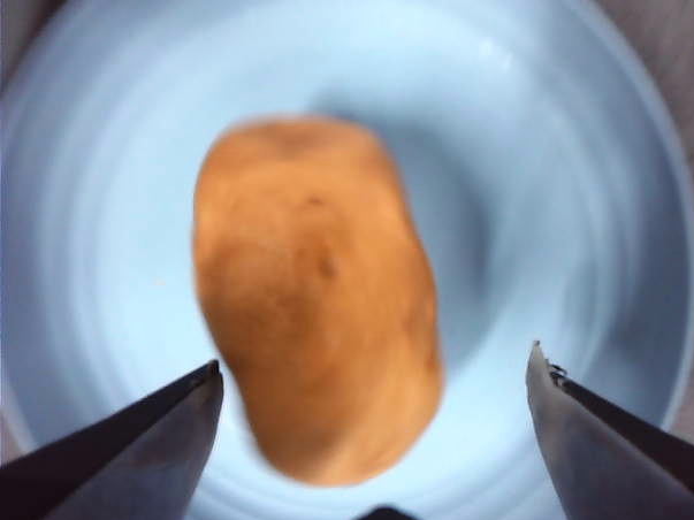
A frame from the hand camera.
**Question:** Side of the orange-brown oval potato with respect to the end effector: left or right?
[1] left
[2] right
**Answer:** [1]

**Question:** Tell me whether the hand should shift up or down, as the wrist camera sees it, to point at the orange-brown oval potato.
[1] down
[2] up
**Answer:** [2]

**Question:** Tell me how far into the scene the orange-brown oval potato sits, measured from the camera.
[1] 31.2 cm
[2] 18.6 cm
[3] 11.1 cm
[4] 52.2 cm
**Answer:** [3]

